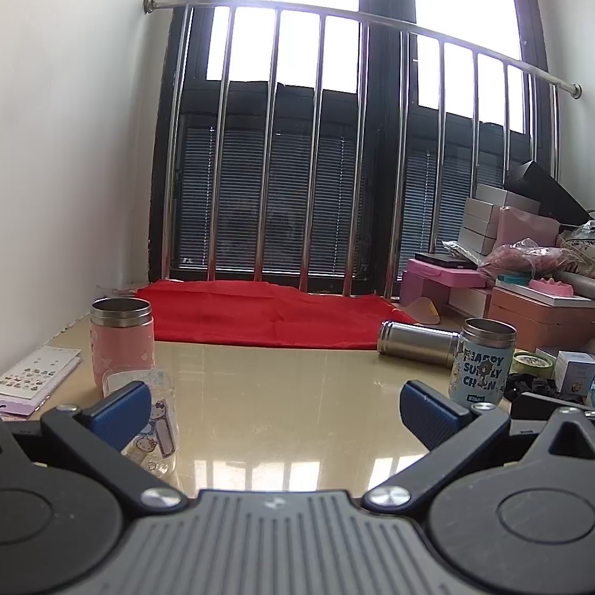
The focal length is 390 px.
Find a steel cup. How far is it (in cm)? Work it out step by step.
Pixel: (418, 340)
Edges: (414, 360), (421, 325)
Size in pixels = √((421 - 414)² + (360 - 325)²) = 36 px
True size ≈ 6.2 cm
Distance = focal length × true size / size in pixels = 390 × 6.2 / 36 = 67.2 cm
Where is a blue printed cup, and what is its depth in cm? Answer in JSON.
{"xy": [485, 368], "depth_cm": 43.7}
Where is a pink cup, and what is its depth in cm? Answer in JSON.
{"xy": [122, 344], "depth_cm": 43.0}
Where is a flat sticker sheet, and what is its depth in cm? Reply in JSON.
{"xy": [35, 375], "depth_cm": 46.0}
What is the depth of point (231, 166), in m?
1.069
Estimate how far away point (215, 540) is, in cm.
4.9
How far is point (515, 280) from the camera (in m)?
0.717
